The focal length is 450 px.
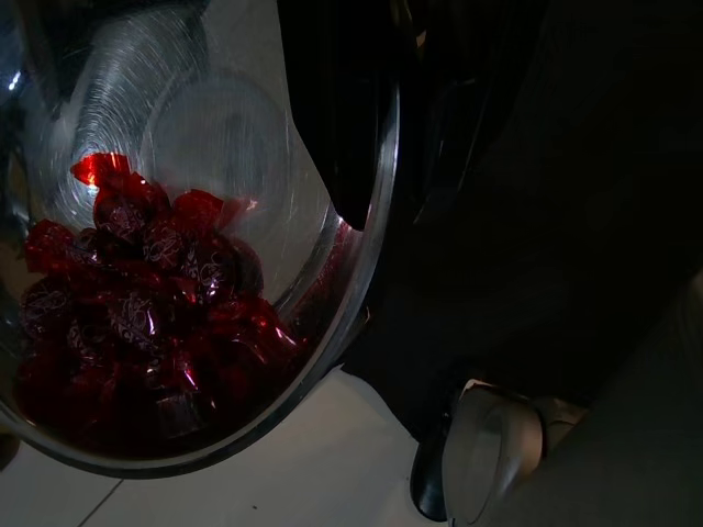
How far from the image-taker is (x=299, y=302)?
0.439 ft

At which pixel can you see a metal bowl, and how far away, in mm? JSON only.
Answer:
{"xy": [357, 298], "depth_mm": 98}

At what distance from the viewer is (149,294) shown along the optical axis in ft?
0.582

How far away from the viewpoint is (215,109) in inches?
6.06

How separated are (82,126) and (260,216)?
87 mm

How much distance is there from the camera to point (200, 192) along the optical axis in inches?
6.12

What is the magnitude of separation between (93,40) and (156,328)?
10.8 cm

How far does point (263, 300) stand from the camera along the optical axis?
142 mm

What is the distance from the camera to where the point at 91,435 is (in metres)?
0.140

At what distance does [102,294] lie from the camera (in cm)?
18.3

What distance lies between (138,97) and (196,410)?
0.378 ft

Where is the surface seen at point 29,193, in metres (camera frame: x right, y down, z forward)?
(-0.125, -0.025, 0.172)

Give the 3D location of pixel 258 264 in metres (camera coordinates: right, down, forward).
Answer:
(-0.031, 0.002, 0.147)

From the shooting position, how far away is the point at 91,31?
0.525 ft

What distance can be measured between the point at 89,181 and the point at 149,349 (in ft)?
0.233
